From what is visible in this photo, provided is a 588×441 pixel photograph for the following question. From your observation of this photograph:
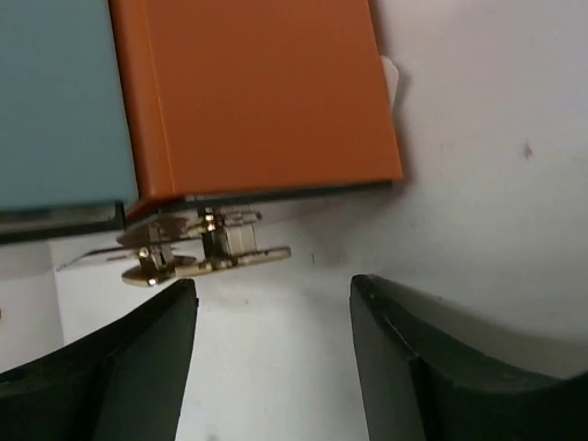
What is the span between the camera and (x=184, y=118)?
0.090 metres

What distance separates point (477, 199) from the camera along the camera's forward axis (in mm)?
114

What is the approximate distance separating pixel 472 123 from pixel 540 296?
4.4cm

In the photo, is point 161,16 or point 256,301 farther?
point 256,301

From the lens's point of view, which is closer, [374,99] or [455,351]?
[455,351]

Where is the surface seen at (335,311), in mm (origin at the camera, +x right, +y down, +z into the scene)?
(15, 33, 165)

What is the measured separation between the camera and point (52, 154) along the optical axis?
77 millimetres

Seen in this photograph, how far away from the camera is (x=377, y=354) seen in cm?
10.4

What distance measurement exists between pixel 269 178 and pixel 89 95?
0.039 m

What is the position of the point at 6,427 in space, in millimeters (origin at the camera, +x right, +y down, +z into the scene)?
(-32, 23, 50)

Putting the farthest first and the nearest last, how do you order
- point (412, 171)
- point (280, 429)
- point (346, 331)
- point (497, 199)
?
point (280, 429)
point (346, 331)
point (412, 171)
point (497, 199)

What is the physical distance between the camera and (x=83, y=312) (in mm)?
584

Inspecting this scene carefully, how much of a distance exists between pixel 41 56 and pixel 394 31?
9.2 centimetres

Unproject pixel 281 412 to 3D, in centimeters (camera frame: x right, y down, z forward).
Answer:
(-0.6, 8.6, 20.3)

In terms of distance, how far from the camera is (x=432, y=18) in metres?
0.120

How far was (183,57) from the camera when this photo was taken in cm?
9.2

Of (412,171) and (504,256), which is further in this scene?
(412,171)

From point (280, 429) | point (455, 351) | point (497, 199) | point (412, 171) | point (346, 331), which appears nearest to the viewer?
point (455, 351)

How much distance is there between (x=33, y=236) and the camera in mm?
85

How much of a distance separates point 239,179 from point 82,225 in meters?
0.032

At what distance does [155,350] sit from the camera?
0.336 feet

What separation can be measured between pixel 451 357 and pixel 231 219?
7.2 cm

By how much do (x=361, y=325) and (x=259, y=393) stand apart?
110mm
